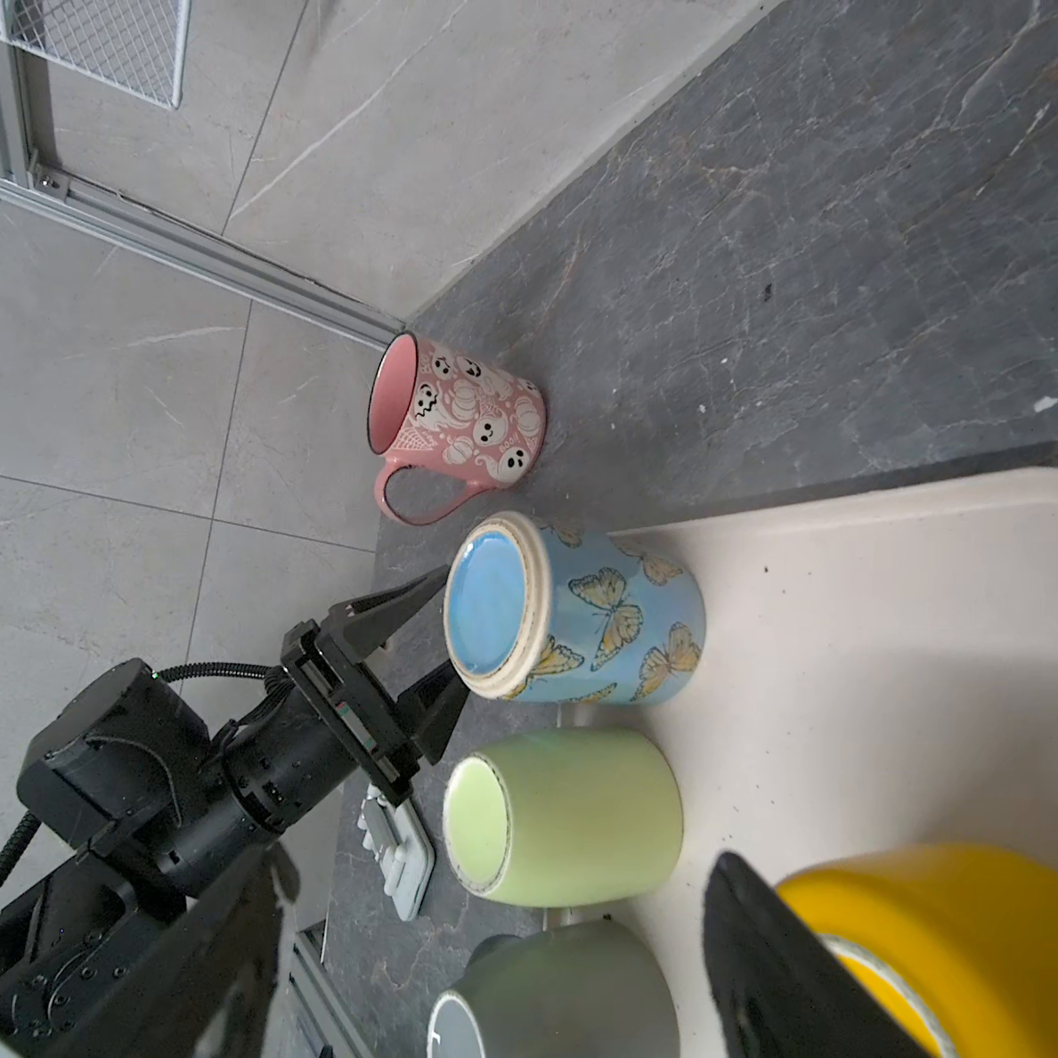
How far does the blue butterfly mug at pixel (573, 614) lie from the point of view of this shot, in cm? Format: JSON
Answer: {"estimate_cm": 26.5}
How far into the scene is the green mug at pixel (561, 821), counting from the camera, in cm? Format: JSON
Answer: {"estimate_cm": 27.2}
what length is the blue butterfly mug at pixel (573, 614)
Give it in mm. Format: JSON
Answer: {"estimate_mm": 135}
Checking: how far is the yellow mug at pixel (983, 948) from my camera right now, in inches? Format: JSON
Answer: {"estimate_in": 5.5}
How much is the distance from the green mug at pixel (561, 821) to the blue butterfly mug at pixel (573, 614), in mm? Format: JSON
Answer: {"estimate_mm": 90}
